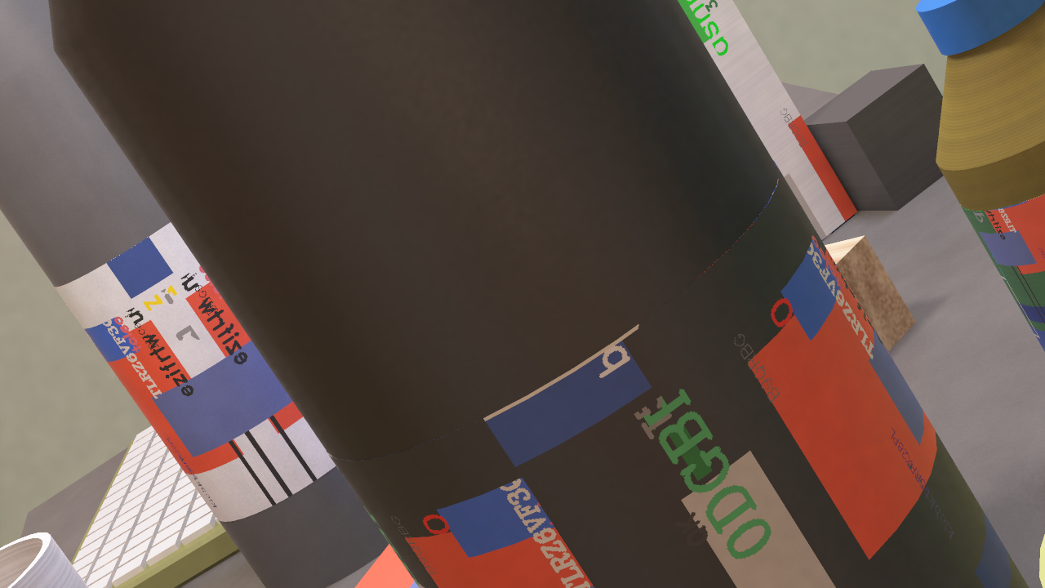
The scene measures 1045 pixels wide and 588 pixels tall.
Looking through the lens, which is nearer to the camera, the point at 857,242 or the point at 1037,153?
the point at 1037,153

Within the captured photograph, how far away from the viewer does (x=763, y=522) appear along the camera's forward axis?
0.999ft

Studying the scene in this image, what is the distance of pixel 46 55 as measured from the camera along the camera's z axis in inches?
29.68

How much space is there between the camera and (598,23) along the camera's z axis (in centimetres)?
29.7

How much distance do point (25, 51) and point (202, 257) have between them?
46.5cm

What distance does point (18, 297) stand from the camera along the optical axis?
3475 mm

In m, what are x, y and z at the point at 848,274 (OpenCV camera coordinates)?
(0.109, -0.006, 0.682)

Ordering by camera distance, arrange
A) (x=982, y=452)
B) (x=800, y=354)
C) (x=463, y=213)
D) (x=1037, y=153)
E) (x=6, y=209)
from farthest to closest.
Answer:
(x=6, y=209), (x=982, y=452), (x=1037, y=153), (x=800, y=354), (x=463, y=213)

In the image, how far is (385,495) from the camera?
31.8 centimetres

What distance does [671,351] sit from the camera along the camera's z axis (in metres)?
0.298

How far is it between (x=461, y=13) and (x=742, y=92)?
0.549 m

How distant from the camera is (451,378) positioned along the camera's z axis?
0.298 metres

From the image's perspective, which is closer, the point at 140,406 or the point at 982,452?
the point at 982,452

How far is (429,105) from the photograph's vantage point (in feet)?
0.939

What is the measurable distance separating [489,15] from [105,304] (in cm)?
51.9

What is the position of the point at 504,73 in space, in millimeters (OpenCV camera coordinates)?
(-3, -31, 288)
